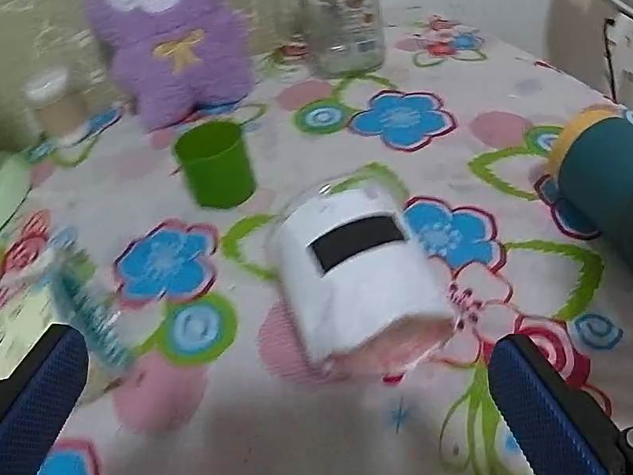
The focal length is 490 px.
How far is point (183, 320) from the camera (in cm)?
27.2
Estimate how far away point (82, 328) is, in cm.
22.3
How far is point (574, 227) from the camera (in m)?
0.258
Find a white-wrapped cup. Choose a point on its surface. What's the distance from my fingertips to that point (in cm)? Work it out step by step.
Where the fingertips would meet: pixel (284, 316), depth: about 13.1 cm
White-wrapped cup: pixel (360, 272), depth: about 19.3 cm
Forward = object depth - fingertip depth = 19.3 - 13.1 = 6.2 cm
Right of the fingertips: about 3.1 cm
Down from the fingertips: about -0.2 cm
Total distance = sqrt(forward^2 + right^2 + down^2) = sqrt(6.2^2 + 3.1^2 + (-0.2)^2) = 6.9 cm
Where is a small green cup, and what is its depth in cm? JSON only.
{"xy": [216, 163], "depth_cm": 32.2}
